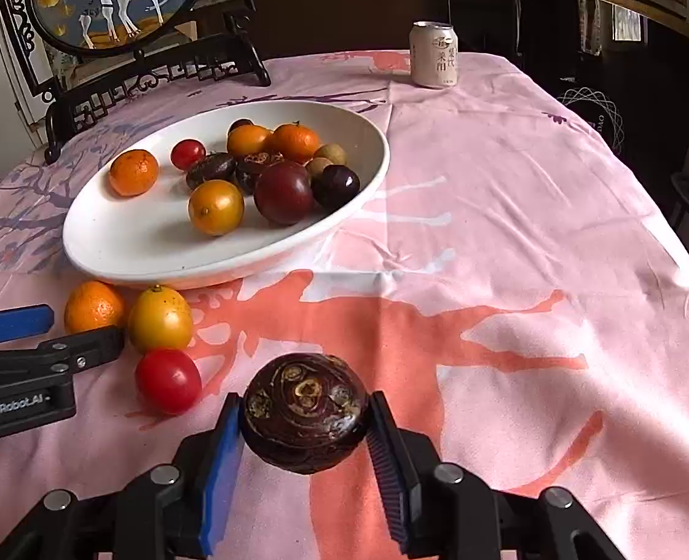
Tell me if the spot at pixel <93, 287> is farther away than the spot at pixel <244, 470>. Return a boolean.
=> True
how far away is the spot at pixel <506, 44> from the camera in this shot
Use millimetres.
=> 3103 mm.
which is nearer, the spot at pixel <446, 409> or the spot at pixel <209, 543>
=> The spot at pixel <209, 543>.
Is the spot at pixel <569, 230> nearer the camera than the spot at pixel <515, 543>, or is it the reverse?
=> The spot at pixel <515, 543>.
